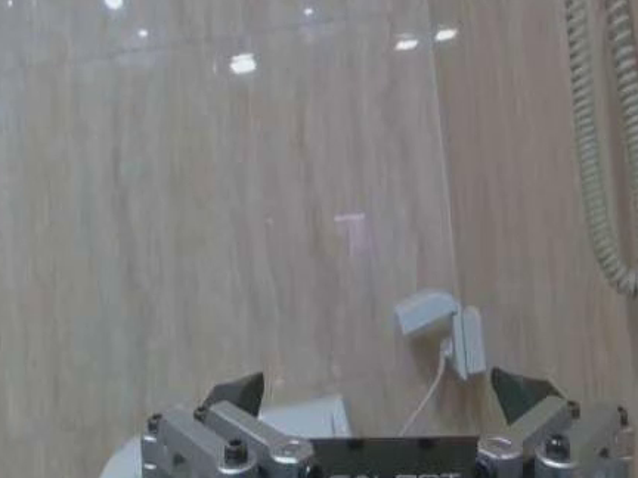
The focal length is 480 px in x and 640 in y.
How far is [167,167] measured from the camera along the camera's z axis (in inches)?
31.27

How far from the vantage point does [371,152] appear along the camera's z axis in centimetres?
77.3

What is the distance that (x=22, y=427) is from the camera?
0.80 meters

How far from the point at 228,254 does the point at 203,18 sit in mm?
293

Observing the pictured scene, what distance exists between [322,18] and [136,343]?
1.630 feet

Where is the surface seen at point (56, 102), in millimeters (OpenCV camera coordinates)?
(-423, -166, 806)

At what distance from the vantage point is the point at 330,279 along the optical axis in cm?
77.4

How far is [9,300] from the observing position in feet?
2.63

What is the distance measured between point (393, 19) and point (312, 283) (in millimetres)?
352

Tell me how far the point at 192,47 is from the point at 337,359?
1.469ft

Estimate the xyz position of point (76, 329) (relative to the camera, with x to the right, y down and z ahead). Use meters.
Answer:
(-0.387, 0.109, 0.795)

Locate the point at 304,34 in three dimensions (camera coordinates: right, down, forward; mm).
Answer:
(-22, -252, 785)

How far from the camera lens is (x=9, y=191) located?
807mm

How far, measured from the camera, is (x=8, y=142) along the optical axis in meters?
0.81

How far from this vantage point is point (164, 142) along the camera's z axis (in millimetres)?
796

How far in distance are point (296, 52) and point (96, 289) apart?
432 mm

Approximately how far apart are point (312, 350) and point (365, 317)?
0.309 ft

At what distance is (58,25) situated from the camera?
2.655 feet
